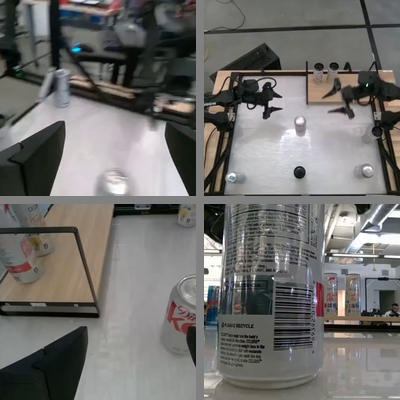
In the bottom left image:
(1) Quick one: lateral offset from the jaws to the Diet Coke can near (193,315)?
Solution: Right: 0.074m.
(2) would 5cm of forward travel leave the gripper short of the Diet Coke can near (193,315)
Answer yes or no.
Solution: Yes.
